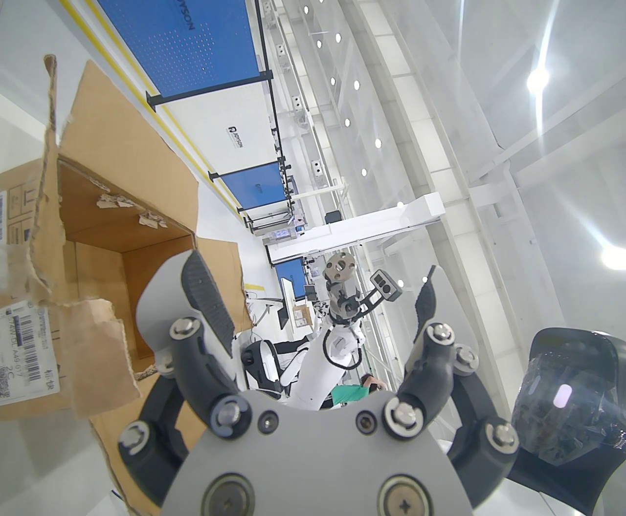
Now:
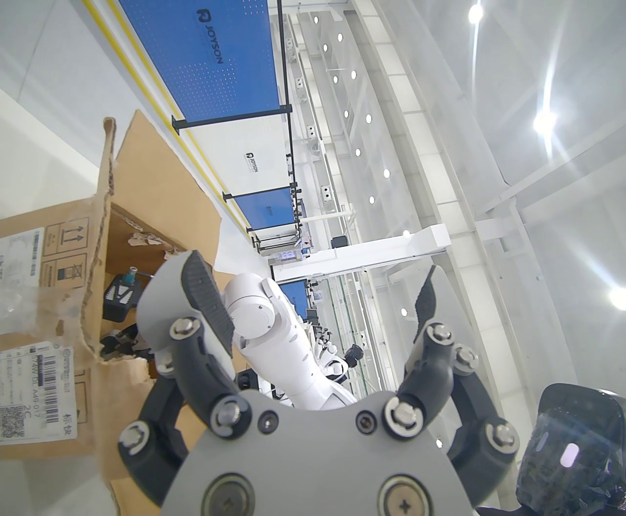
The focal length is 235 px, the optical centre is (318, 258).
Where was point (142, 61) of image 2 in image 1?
[109, 35]
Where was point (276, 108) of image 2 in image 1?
[255, 75]
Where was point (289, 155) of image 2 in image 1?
[275, 129]
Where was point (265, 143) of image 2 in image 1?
[248, 115]
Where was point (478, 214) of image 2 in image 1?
[472, 180]
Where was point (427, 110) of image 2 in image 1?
[417, 72]
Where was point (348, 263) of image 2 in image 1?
[344, 238]
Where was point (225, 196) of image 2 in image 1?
[211, 176]
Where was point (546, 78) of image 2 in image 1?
[537, 35]
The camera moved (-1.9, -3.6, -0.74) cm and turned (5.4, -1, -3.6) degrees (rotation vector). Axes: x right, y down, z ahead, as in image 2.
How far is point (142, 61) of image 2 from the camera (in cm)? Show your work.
Same point in image 1: (109, 35)
Lens distortion: too large to triangulate
Depth by eye: about 165.7 cm
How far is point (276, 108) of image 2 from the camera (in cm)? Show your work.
Same point in image 1: (255, 75)
Lens distortion: too large to triangulate
Depth by eye: about 227.3 cm
